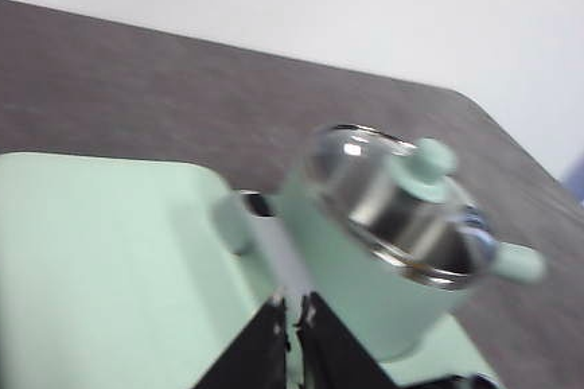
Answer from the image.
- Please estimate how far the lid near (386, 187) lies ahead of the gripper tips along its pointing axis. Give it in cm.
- 28.0 centimetres
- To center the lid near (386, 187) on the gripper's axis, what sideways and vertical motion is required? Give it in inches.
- 2.4 inches to the right, then 3.4 inches down
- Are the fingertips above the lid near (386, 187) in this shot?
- no
